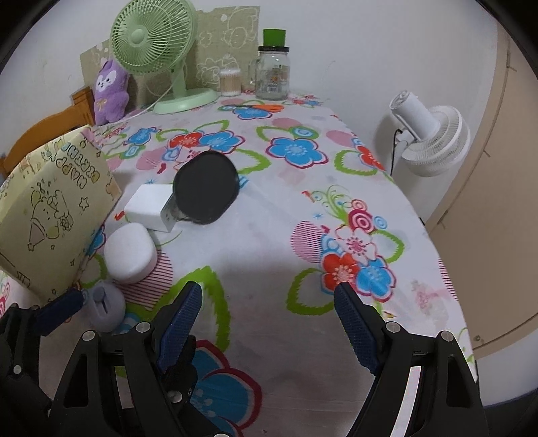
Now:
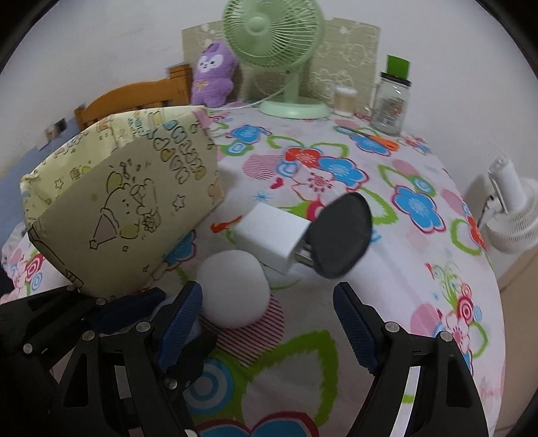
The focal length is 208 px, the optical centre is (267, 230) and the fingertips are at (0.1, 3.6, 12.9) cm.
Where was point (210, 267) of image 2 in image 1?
[110, 243]
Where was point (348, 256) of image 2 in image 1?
[216, 203]
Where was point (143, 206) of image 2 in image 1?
[58, 211]
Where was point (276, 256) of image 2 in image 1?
[152, 217]
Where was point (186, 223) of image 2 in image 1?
[94, 219]
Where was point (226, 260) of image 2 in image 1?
[120, 234]
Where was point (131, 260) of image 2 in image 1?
[60, 256]
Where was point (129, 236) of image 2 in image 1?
[53, 236]
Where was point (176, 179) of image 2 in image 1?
[77, 186]
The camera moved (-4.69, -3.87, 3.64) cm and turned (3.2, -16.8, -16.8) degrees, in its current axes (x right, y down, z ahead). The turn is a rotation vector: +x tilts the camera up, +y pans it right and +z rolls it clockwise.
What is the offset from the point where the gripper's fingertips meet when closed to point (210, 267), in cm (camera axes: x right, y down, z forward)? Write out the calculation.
In image 1: (110, 243)
Lens distortion: too large to triangulate
Estimated depth ~ 13.5 cm
Right of the camera = (x - centre x) * depth / focal length = (210 - 267) * 13.5 / 208 = -3.7 cm
Down from the camera = (y - centre y) * depth / focal length = (267 - 230) * 13.5 / 208 = 2.4 cm
Offset = (right, down, depth) - fingertips = (-3.7, 2.4, 13.5) - (0.1, 3.6, 12.9) = (-3.8, -1.2, 0.6) cm
Between the fingers? maybe
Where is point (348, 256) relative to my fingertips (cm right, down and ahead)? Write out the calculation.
In image 1: (216, 203)
Lens distortion: too large to triangulate
Estimated depth ~ 14.9 cm
Right of the camera ~ 6.2 cm
Down from the camera ~ 2.0 cm
Offset = (right, down, depth) - fingertips = (6.2, 2.0, 14.9) - (0.1, 3.6, 12.9) = (6.1, -1.6, 2.0) cm
Between the fingers? no
